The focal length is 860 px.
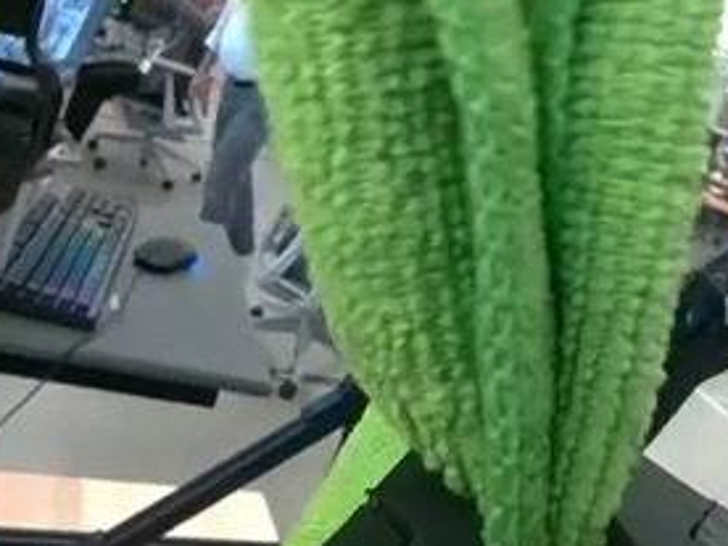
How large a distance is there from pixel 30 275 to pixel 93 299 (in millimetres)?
75

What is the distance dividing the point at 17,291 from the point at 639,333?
1.00 meters

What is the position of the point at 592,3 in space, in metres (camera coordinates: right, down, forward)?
(0.020, -0.024, 0.074)

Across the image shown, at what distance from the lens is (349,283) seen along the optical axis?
8.1 cm

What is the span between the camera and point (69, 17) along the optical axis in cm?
87.9

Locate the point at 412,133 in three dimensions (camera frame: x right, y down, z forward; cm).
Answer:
(0.5, -1.3, 7.7)

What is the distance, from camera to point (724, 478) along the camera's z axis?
135.05 inches

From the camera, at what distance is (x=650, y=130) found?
74 mm

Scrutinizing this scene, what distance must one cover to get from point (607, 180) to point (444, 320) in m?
0.02

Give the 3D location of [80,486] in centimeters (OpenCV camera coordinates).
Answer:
(-27.3, 20.7, 84.7)

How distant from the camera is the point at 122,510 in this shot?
0.83 metres

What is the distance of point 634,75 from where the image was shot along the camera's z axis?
74 millimetres

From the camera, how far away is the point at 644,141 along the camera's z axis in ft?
0.24

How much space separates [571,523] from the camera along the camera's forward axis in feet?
0.24

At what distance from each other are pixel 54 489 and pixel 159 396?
0.664 feet

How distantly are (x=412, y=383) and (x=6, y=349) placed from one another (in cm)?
94.7

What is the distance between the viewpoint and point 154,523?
70.4 cm

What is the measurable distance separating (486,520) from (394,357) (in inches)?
0.69
